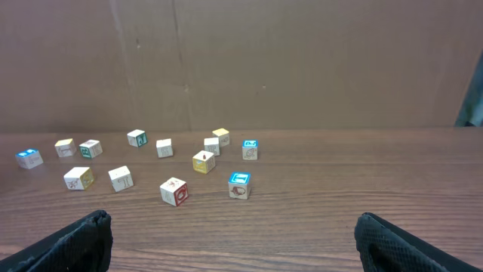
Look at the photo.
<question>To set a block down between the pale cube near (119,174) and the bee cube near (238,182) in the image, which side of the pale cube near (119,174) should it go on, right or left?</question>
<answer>right</answer>
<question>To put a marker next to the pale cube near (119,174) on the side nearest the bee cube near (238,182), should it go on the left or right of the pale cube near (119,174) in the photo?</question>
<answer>right</answer>
